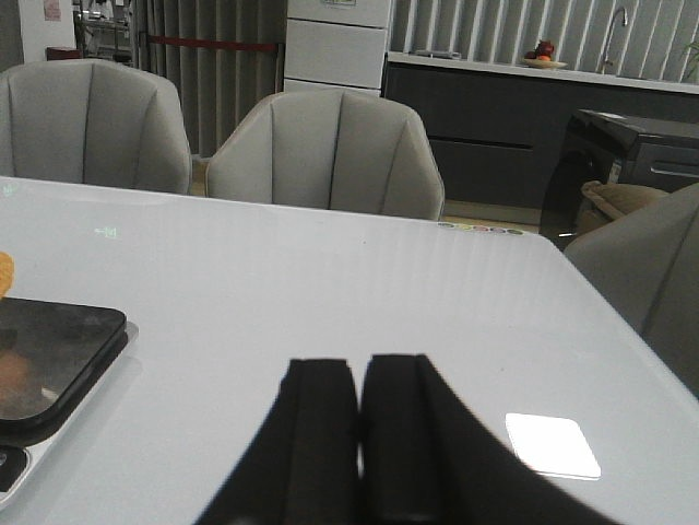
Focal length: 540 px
the spot at column 56, row 280 camera depth = 22.6 inches
depth reading for the spot at column 696, row 265 = 29.0 inches
estimated depth of the spot at column 147, row 424 = 15.2 inches
the spot at column 45, row 214 farther than the spot at column 649, row 387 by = 9.7 inches
camera distance difference the spot at column 426, row 391 vs the spot at column 317, row 497 = 1.1 inches
straight-line distance the spot at column 56, row 280 to the spot at column 45, row 214 = 8.5 inches
